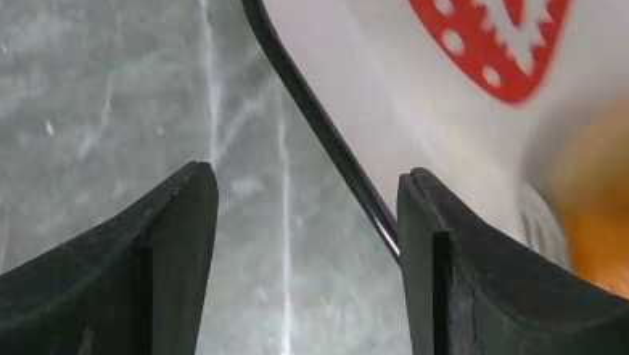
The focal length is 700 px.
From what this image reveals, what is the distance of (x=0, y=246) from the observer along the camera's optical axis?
0.739 ft

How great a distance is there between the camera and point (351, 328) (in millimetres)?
217

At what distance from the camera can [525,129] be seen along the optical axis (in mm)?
191

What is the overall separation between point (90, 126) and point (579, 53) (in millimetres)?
142

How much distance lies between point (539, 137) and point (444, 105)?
0.027m

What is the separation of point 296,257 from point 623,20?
11.4cm

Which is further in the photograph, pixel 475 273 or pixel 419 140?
pixel 419 140

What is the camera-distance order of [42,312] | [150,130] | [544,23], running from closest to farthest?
[42,312]
[544,23]
[150,130]

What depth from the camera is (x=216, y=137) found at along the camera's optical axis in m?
0.205

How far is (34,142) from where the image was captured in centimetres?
21.4

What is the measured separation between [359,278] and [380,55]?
0.067m

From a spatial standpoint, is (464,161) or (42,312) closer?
(42,312)

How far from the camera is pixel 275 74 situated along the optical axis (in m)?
0.198

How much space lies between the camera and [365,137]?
198 millimetres

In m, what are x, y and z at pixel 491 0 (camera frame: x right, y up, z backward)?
(0.047, 0.047, -0.182)

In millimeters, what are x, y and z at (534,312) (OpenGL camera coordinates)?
(22, -14, -72)

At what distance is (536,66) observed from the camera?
0.185 metres

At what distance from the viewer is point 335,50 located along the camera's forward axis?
0.191 m

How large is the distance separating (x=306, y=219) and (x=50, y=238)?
81 mm

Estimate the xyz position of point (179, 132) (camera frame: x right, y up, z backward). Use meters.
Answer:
(-0.040, 0.014, -0.207)

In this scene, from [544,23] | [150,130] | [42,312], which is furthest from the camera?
[150,130]
